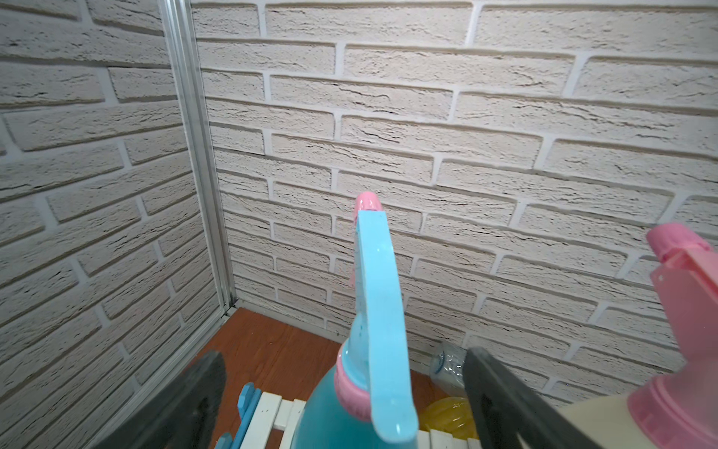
Prompt: From the wrist cam's point of view, where is the light-blue container at 372,357 relative to the gripper's aim, horizontally and vertically?
A: right: 0.2 inches, then up: 1.3 inches B: right: 0.2 inches, then down: 1.3 inches
Response: A: right: 0.2 inches, then up: 1.3 inches

